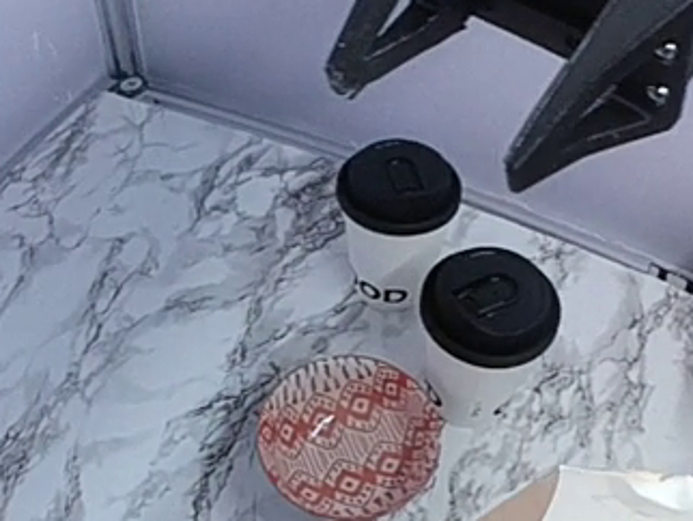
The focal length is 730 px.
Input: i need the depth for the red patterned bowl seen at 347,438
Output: 49 cm
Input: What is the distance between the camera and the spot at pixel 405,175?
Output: 51 cm
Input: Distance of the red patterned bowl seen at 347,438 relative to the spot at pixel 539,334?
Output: 16 cm
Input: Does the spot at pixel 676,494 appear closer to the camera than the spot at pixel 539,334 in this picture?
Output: yes
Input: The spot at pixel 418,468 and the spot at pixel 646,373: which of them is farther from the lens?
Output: the spot at pixel 646,373
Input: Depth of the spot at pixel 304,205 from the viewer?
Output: 66 cm
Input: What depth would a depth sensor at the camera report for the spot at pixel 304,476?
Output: 47 cm
